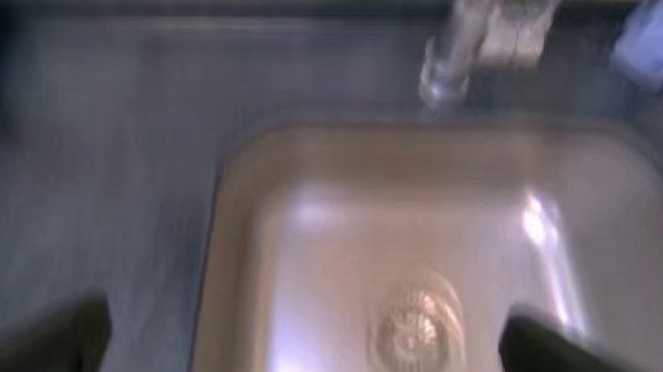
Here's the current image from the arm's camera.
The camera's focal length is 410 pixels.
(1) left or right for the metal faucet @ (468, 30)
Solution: Right.
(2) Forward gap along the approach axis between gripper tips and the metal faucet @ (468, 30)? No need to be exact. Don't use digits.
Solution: Twenty-nine centimetres.
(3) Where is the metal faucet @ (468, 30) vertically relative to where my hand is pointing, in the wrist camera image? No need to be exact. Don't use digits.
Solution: Up: three centimetres.
